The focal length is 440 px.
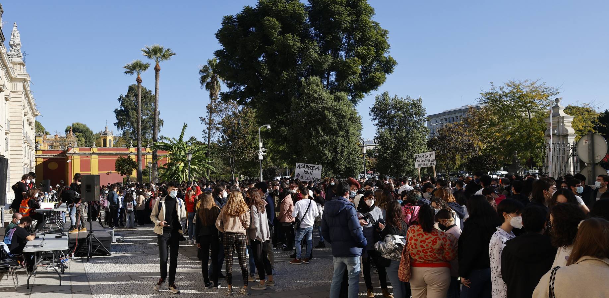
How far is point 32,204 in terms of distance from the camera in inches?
507

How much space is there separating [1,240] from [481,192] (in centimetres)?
1198

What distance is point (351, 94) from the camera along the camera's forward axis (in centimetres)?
2859

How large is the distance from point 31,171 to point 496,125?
50.4m

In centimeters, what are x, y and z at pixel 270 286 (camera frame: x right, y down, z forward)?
(-62, 253, 811)

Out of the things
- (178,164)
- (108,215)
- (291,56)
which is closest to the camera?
(108,215)

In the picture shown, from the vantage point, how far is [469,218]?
479 centimetres

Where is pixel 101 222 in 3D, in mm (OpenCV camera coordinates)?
(-9474, 3429, 20656)

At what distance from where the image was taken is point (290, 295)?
7457mm

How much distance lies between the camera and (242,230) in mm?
7602

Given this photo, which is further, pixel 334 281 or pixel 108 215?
pixel 108 215

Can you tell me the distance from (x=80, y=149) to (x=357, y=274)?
68.3 metres

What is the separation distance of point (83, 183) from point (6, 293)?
421 centimetres

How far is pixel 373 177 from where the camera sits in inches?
1282

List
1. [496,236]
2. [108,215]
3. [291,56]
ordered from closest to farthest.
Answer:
[496,236]
[108,215]
[291,56]

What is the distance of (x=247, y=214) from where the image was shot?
25.2ft

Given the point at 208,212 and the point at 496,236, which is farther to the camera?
the point at 208,212

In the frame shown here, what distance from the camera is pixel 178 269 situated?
9.93 m

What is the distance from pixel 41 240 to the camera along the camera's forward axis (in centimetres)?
858

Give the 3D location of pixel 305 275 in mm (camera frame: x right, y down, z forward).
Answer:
(20, 2555, 8938)

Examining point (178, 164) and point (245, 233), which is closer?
point (245, 233)

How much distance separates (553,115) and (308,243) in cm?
1264

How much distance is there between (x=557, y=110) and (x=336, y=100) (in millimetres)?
11754
